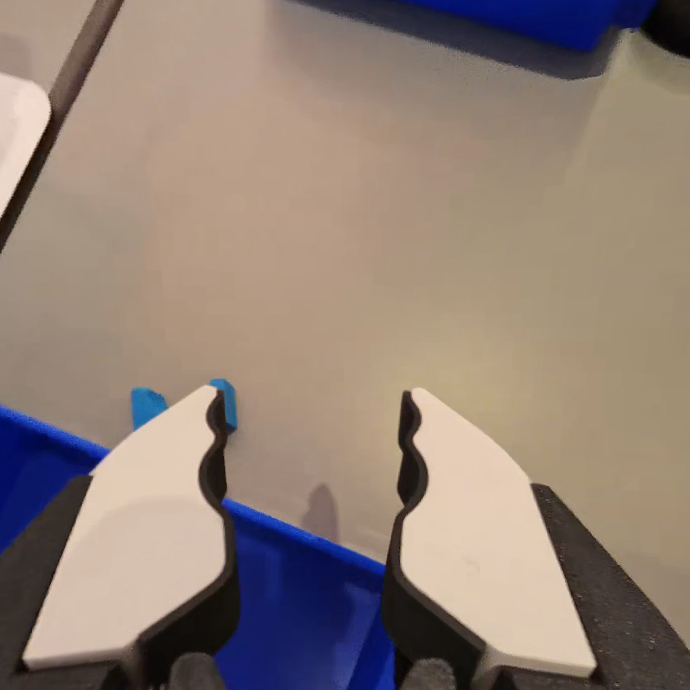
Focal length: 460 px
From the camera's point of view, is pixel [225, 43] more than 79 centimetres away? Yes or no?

No.

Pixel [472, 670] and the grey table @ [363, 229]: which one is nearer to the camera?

Pixel [472, 670].

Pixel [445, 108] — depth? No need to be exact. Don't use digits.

Thirty-eight centimetres.

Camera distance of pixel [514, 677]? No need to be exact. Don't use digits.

Five centimetres.

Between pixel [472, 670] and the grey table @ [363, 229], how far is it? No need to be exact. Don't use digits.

Thirty-two centimetres.

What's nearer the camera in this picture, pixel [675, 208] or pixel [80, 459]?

Pixel [80, 459].

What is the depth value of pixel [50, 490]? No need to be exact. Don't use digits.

Twenty-nine centimetres.

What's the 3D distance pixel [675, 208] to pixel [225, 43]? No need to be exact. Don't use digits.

Thirty-six centimetres.

